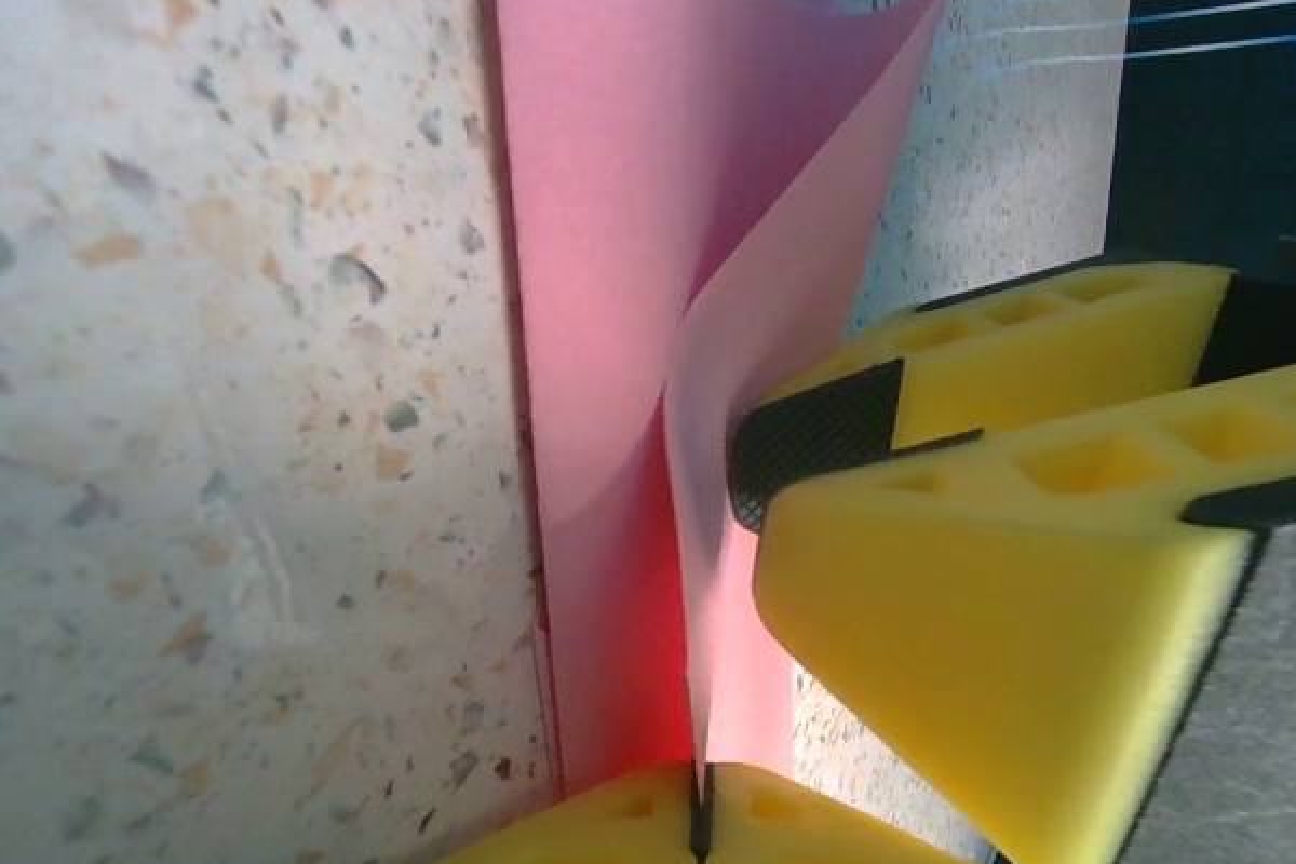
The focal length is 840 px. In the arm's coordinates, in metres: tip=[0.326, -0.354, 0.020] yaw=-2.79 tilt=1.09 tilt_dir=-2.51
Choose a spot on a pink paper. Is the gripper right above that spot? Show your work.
Pink paper: at (707, 128)
Where the gripper would land: (702, 808)
Offset right in the picture: about 0.015 m
Offset up in the picture: about 0.073 m
Picture right, in the arm's axes = (cos(yaw), sin(yaw)) = (cos(-2.79), sin(-2.79)) = (-0.939, -0.344)
Picture up, in the arm's axes = (-sin(yaw), cos(yaw)) = (0.344, -0.939)
Move = offset right * picture right + offset up * picture up = 0.015 * (-0.939, -0.344) + 0.073 * (0.344, -0.939) = (0.011, -0.074) m
Goal = tip + move = (0.326, -0.354) + (0.011, -0.074) = (0.337, -0.428) m
Distance to move = sqrt(0.011^2 + (-0.074)^2) = 0.075 m
Lined up (within 0.02 m)? 0.075 >= 0.02, so no
